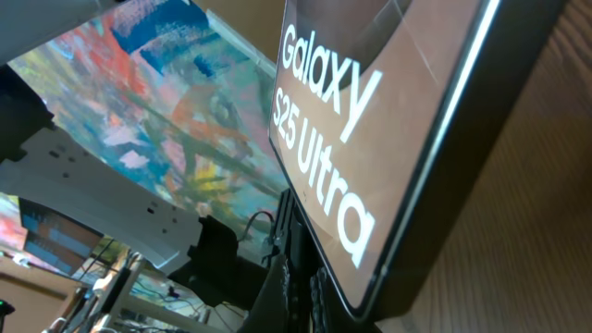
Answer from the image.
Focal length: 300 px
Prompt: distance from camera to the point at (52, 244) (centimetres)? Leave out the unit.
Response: 180.4

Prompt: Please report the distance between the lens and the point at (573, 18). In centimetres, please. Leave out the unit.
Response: 32.1

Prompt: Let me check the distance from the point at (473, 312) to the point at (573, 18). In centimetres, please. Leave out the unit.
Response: 32.8

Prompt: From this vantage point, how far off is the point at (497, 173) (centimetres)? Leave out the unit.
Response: 29.2

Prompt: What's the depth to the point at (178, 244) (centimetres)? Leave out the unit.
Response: 34.8

